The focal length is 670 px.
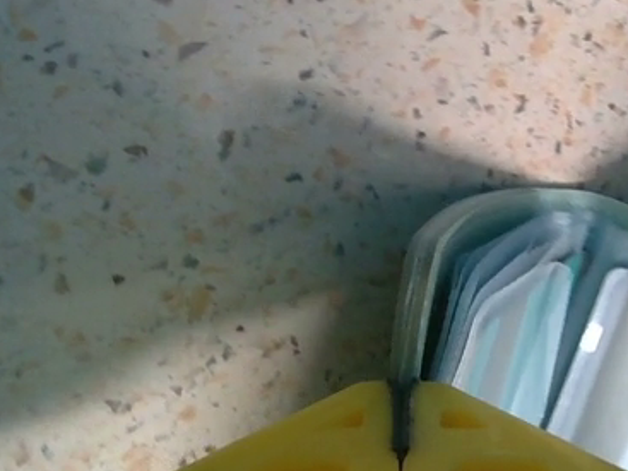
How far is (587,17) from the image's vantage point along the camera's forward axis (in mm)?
120

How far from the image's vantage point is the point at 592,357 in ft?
0.465

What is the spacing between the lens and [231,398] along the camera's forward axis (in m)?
0.114

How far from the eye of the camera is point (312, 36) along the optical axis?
0.093 meters

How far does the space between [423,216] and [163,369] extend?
0.165 feet

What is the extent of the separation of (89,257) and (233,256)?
2.1 centimetres

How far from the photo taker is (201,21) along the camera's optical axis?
0.276 ft

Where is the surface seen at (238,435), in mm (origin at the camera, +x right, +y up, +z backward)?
(-12, -34, -118)

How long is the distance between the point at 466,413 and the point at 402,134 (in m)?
0.048

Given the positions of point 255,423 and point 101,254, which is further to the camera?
point 255,423

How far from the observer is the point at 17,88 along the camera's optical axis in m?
0.077

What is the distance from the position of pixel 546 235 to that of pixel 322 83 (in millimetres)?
56

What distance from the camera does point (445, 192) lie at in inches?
4.72

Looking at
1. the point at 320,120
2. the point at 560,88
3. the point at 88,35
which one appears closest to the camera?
the point at 88,35

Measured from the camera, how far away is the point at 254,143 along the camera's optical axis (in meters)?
0.096

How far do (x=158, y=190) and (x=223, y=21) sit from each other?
0.079 feet

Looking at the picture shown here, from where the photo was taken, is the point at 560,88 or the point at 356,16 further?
the point at 560,88

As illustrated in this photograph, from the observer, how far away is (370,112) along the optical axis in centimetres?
10.4

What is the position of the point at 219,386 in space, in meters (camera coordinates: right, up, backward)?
(-0.015, -0.024, -0.111)

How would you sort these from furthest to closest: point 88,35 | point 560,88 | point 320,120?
point 560,88, point 320,120, point 88,35

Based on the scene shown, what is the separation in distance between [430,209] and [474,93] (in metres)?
0.022

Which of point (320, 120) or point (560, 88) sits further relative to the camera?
point (560, 88)

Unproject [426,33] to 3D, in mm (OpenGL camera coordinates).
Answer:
(18, 32, -103)
